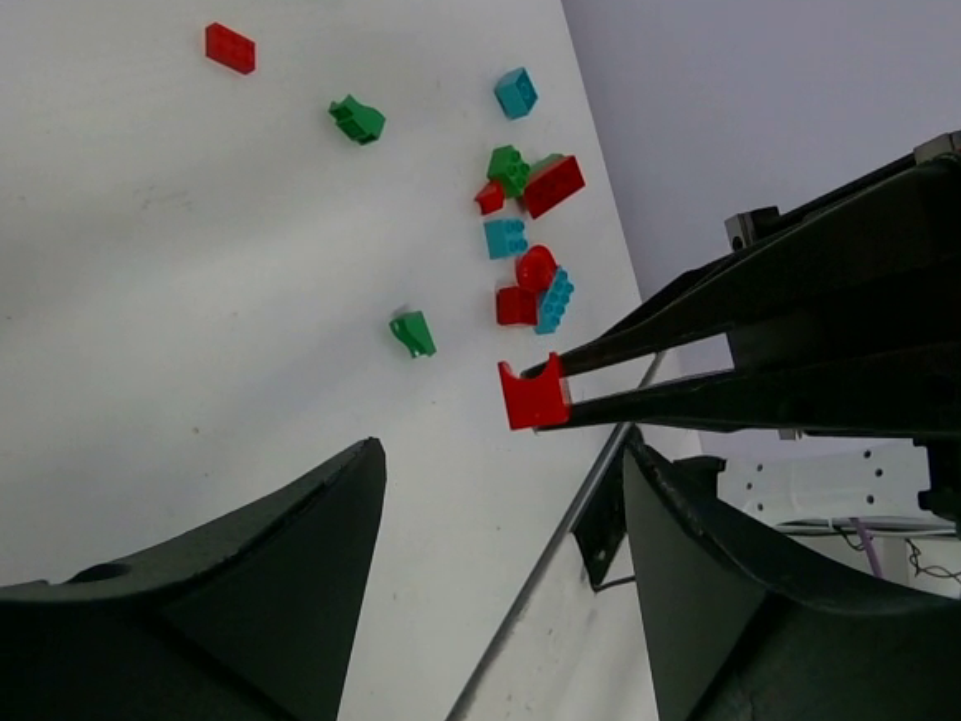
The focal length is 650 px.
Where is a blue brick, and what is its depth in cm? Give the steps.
Pixel: (516, 91)
Edges: (507, 75), (527, 115)
Size in pixels = sqrt((527 - 507)^2 + (115 - 75)^2) = 45 px
Physical size ≈ 3.7 cm
Depth = focal length * physical size / size in pixels = 650 * 3.7 / 45 = 53.4 cm
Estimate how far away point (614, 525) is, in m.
0.703
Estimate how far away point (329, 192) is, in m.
0.400
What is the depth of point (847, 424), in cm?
15.7
